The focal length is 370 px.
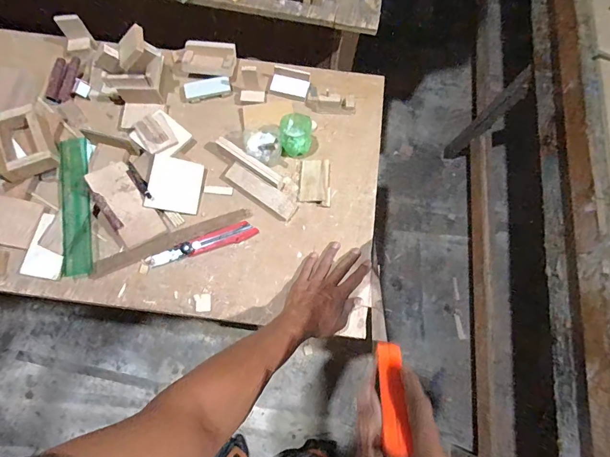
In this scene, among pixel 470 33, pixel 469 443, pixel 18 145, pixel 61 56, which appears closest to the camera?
pixel 18 145

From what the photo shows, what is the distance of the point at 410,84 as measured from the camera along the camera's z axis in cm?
161.9

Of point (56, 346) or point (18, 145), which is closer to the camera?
point (18, 145)

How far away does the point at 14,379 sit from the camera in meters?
1.211

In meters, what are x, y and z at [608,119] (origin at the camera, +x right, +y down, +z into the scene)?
(0.627, -0.226, 0.755)

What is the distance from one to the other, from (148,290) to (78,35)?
513 mm

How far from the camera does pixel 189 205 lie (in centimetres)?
64.7

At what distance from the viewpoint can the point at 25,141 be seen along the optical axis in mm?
642

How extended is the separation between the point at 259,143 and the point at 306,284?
0.269 meters

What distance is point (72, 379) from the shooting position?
1240 millimetres

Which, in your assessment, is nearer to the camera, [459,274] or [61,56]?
[61,56]

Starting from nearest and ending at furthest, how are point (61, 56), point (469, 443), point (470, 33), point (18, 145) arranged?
1. point (18, 145)
2. point (61, 56)
3. point (469, 443)
4. point (470, 33)

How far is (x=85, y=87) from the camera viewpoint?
698 millimetres

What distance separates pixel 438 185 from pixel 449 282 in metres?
0.414

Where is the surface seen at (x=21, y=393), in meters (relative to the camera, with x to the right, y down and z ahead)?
(-0.934, 0.545, 1.205)

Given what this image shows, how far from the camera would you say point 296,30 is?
0.900 m

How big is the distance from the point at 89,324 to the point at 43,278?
2.729 ft

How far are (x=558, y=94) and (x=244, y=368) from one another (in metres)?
0.984

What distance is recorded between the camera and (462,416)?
1243mm

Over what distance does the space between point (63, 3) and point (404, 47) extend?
1.233 metres

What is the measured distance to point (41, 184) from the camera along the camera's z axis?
0.646m

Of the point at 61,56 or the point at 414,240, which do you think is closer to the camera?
the point at 61,56

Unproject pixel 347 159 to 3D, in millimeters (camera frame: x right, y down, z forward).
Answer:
(82, -133, 702)
